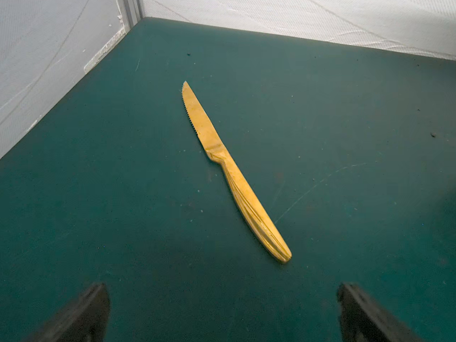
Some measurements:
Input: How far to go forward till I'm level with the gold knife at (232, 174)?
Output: 114 mm
